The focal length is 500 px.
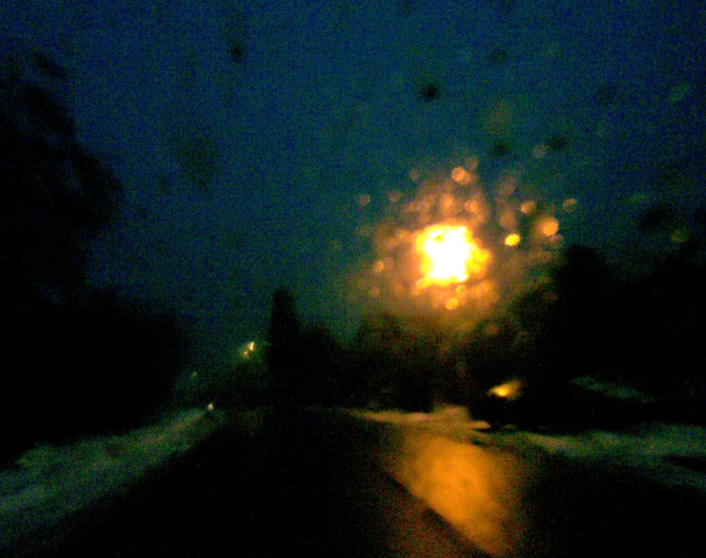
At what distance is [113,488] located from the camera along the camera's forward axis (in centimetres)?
726

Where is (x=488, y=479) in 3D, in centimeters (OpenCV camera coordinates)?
(229, 331, 828)

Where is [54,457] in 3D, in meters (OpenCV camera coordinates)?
(-6.20, 3.60, 9.32)

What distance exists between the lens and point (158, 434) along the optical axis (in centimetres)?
1540

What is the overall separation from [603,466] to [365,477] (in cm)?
403

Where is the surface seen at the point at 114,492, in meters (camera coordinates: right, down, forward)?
(-3.55, 3.12, 6.72)

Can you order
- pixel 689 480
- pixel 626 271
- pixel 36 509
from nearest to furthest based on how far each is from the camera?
1. pixel 626 271
2. pixel 36 509
3. pixel 689 480

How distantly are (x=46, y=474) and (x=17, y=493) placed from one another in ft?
3.98

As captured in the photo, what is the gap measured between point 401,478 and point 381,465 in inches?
57.5

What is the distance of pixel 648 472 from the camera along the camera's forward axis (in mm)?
8362

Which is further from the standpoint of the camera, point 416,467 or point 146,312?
point 146,312

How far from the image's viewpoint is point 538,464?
9.37m

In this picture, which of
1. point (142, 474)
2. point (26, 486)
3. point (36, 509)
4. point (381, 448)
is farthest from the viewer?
point (381, 448)

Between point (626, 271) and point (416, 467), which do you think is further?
point (416, 467)

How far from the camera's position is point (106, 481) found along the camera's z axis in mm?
7798

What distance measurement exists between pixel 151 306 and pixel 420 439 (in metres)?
12.2

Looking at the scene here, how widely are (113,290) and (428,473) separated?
25.8m

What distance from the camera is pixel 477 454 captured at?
10810mm

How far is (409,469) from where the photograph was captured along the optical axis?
917cm

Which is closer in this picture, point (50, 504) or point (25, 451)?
point (50, 504)

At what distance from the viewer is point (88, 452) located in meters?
10.7

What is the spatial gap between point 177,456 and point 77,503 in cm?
417

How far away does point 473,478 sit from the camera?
8.24 meters
